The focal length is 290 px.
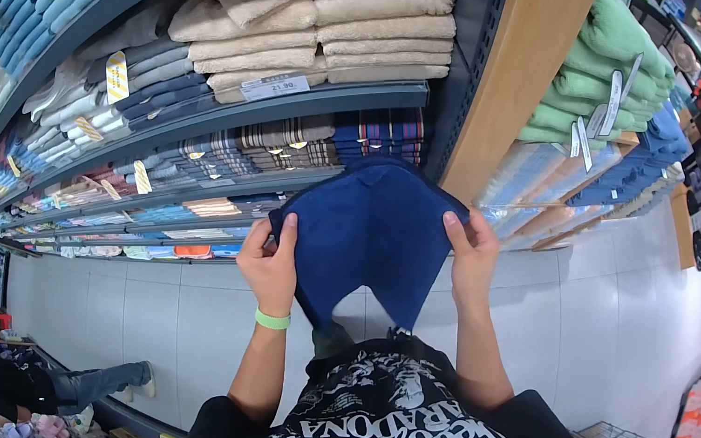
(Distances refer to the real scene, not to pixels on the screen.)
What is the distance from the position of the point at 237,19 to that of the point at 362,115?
0.980 ft

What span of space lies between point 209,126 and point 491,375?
0.636 meters

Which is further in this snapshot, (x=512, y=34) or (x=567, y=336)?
(x=567, y=336)

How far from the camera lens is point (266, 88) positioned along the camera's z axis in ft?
1.227

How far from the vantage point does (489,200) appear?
64.1cm

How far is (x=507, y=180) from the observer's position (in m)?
0.558

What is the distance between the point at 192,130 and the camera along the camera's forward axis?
1.579 feet

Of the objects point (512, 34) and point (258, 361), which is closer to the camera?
point (512, 34)

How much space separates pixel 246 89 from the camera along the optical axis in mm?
373

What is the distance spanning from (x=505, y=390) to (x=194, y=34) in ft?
2.133

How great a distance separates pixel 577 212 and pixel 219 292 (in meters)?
1.759

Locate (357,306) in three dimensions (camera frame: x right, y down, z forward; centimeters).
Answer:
(3.9, 43.9, 140.0)

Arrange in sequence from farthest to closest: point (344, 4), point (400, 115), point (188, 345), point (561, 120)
point (188, 345) → point (400, 115) → point (561, 120) → point (344, 4)

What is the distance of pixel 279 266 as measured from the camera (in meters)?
0.338

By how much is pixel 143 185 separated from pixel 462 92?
0.688 metres

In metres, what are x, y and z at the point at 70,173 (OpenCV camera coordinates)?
(-0.769, -0.141, 0.500)

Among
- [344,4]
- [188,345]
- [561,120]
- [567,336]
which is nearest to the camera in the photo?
[344,4]

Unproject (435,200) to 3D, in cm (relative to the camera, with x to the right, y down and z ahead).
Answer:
(10.9, -2.4, 35.7)

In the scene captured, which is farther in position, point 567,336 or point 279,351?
point 567,336

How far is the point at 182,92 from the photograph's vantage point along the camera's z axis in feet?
1.192

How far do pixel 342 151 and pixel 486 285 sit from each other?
0.372 metres

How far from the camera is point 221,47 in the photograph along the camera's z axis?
0.299m

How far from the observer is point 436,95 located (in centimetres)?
42.8
